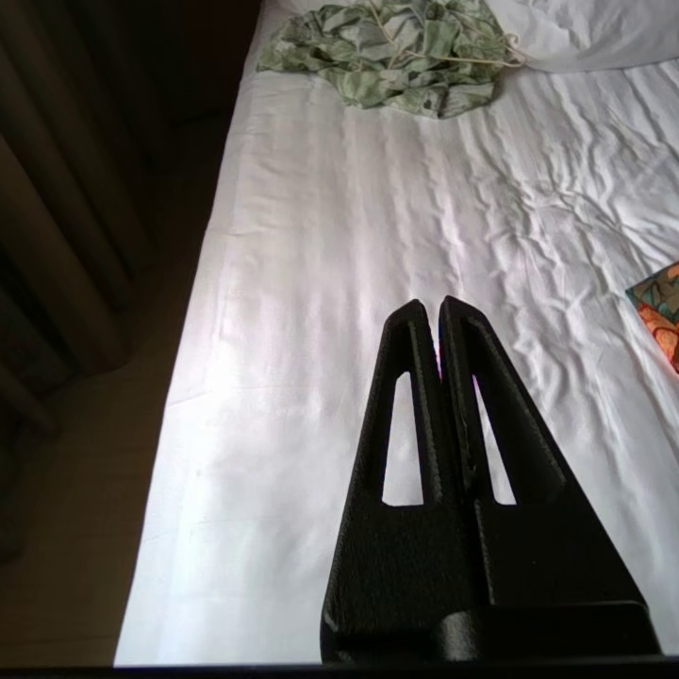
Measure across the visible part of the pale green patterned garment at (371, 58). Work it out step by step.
True size ≈ 47.4 cm
Edges: (259, 58), (508, 58)
Size in pixels = 508 − 259 = 249 px
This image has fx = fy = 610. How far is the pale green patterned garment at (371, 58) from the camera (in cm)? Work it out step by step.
Depth = focal length × true size ÷ size in pixels = 610 × 47.4 ÷ 249 = 116.1 cm
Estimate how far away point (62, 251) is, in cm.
112.9
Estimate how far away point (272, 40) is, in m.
1.162
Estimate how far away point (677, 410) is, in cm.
63.1
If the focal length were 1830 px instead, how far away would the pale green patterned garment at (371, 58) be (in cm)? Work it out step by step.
Depth = focal length × true size ÷ size in pixels = 1830 × 47.4 ÷ 249 = 348.4 cm
